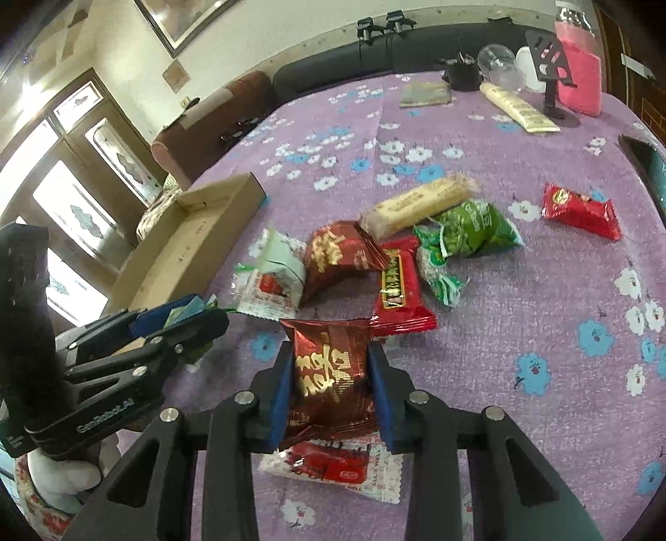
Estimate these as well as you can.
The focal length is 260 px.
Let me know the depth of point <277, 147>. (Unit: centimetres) about 38.4 centimetres
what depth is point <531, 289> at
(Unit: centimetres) about 11.5 centimetres
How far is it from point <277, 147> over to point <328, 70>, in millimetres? about 1188 millimetres
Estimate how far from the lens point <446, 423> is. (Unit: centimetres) about 6.2 centimetres
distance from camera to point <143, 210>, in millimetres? about 2446 millimetres
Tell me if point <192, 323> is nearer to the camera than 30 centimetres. yes
